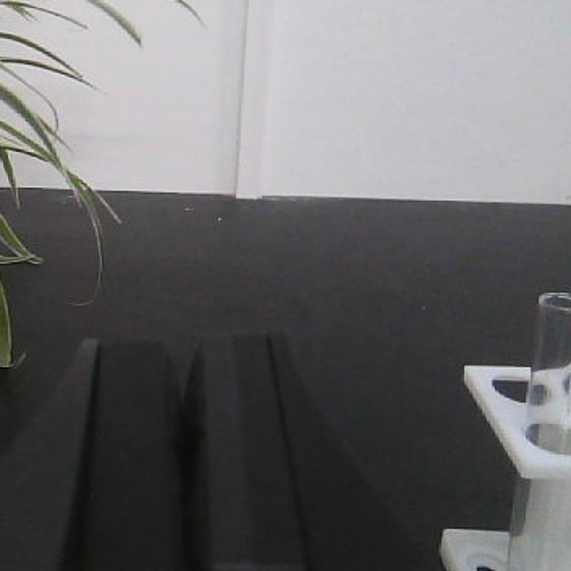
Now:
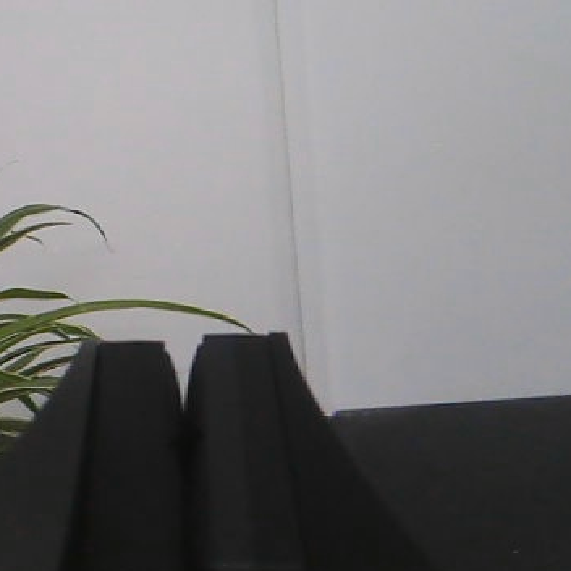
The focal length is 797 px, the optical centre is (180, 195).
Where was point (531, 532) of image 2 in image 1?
[443, 296]
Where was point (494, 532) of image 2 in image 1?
[407, 293]
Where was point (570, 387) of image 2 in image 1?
[495, 195]
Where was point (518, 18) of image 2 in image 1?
out of view
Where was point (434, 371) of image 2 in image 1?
[366, 165]
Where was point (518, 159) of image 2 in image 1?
out of view
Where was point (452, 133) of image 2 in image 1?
out of view
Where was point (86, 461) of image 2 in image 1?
on the gripper
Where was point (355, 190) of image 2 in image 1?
out of view
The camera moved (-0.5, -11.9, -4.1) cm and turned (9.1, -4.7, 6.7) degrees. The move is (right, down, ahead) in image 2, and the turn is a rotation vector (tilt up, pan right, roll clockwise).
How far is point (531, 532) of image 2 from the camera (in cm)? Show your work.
In image 1: (443, 296)
Lens distortion: small
Corrected for the turn = (443, 296) rotated by (-9.1, 4.7, -6.7) degrees = (546, 396)
Disparity in y = 396 - 532 = -136 px
Pixels from centre = 396 - 195 = 201 px
Depth = (focal length * move down - pixels from centre * move ahead) / disparity = (797 * (-11.9) - 201 * (-4.1)) / (-136) = (-9484.3 - (-824.1)) / (-136) = -8660.2 / (-136) = 63.7 cm
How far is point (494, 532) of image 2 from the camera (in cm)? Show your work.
In image 1: (407, 293)
Lens distortion: small
Corrected for the turn = (407, 293) rotated by (-9.1, 4.7, -6.7) degrees = (506, 396)
Disparity in y = 396 - 532 = -136 px
Pixels from centre = 396 - 195 = 201 px
Depth = (focal length * move down - pixels from centre * move ahead) / disparity = (797 * (-11.9) - 201 * (-4.1)) / (-136) = (-9484.3 - (-824.1)) / (-136) = -8660.2 / (-136) = 63.7 cm
